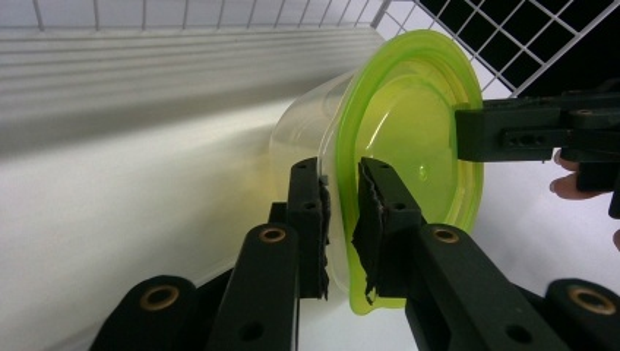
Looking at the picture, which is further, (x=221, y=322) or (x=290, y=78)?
(x=290, y=78)

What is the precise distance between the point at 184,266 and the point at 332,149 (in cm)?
8.1

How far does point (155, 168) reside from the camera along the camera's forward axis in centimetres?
15.0

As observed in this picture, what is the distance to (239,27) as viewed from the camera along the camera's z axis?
0.242 meters

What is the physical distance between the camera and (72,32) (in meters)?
0.175

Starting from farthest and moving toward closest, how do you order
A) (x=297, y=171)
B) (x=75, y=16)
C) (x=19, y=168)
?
1. (x=75, y=16)
2. (x=19, y=168)
3. (x=297, y=171)

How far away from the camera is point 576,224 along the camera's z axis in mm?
298

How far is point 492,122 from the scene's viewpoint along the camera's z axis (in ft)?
0.428

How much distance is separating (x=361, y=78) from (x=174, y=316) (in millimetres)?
86

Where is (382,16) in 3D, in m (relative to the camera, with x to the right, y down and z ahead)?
(0.075, -0.166, 0.330)

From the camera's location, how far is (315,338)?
14.8 centimetres

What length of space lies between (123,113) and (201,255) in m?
0.084

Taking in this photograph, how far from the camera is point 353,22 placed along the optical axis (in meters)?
0.327

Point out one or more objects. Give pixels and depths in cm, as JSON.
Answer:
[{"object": "lid", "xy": [408, 110], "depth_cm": 13.6}]

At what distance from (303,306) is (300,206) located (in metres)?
0.094

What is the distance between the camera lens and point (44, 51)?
0.530 feet

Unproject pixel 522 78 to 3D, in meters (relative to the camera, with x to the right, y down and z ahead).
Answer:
(0.189, -0.087, 0.281)

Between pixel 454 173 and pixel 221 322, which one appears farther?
pixel 454 173
